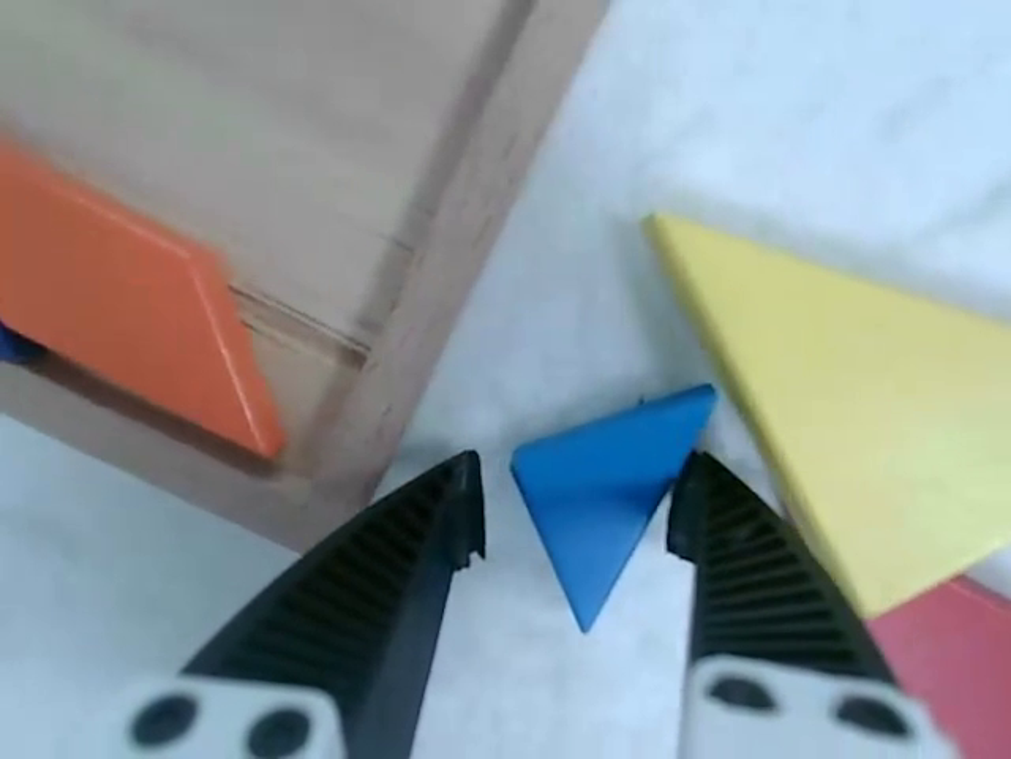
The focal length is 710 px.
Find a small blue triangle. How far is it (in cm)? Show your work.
Pixel: (608, 476)
Edge pixels: (531, 442), (655, 513)
Size in pixels = √((655 - 531)² + (513 - 442)²) = 143 px
Actual size ≈ 2.5 cm
Distance = focal length × actual size / size in pixels = 710 × 2.5 / 143 = 12.4 cm
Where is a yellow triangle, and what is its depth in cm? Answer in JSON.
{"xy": [822, 411], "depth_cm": 11.5}
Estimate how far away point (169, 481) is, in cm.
12.9
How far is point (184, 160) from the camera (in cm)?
11.7
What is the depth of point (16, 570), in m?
0.146
